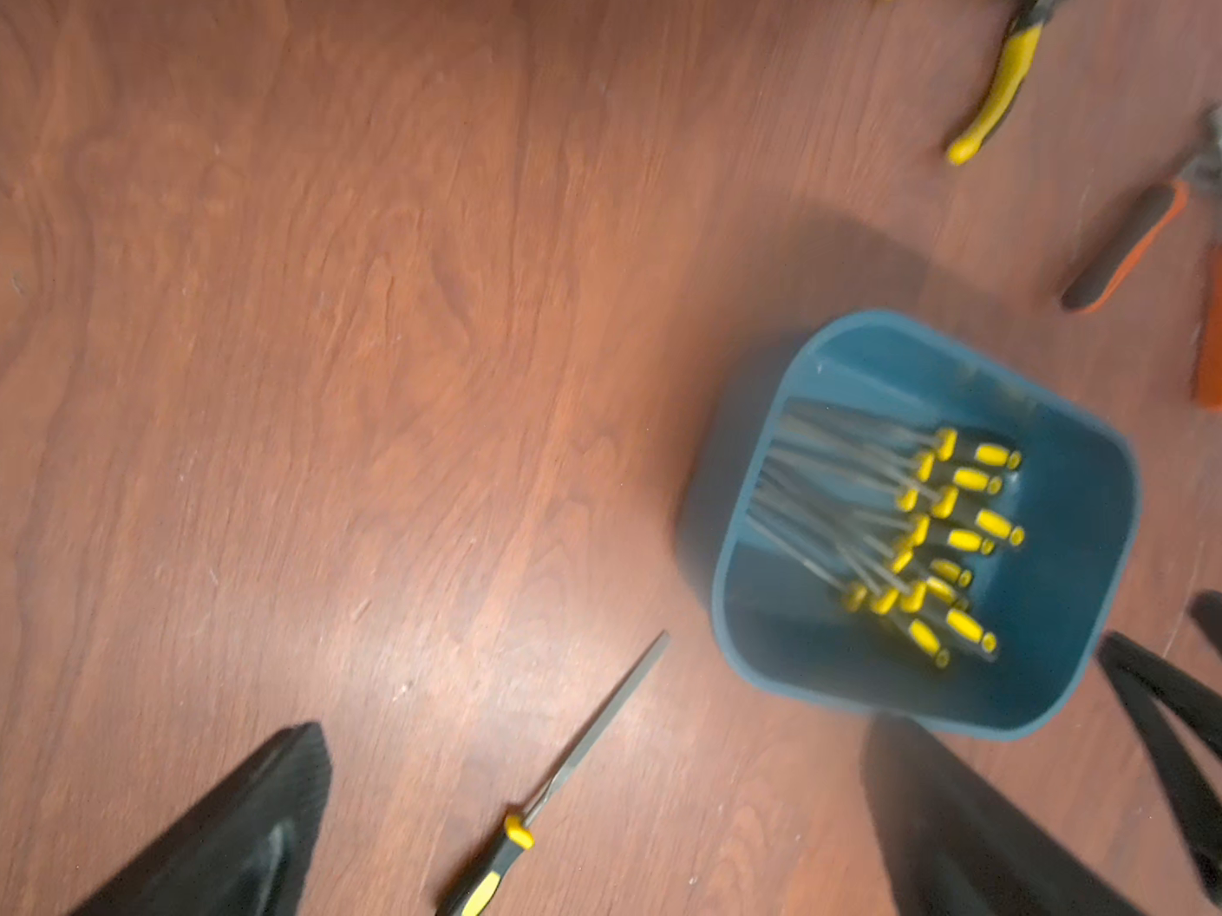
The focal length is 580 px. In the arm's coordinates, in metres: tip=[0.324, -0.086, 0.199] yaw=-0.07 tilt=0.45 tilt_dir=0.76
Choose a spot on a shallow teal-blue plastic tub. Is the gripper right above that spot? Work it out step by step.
Shallow teal-blue plastic tub: pixel (882, 364)
Where the gripper would land: (473, 469)
Error right in the image ≈ 0.218 m
Error up in the image ≈ 0.041 m
Image right, in the arm's axes = (cos(yaw), sin(yaw)) = (cos(-0.07), sin(-0.07)) = (0.998, -0.070)
Image up, in the arm's axes = (-sin(yaw), cos(yaw)) = (0.070, 0.998)
Move = error right × image right + error up × image up = 0.218 × (0.998, -0.070) + 0.041 × (0.070, 0.998) = (0.220, 0.026) m
New position = tip + move = (0.324, -0.086) + (0.220, 0.026) = (0.544, -0.060) m
Distance to move = √(0.220² + 0.026²) = 0.222 m
Lined up (within 0.02 m)? 0.222 ≥ 0.02, so no
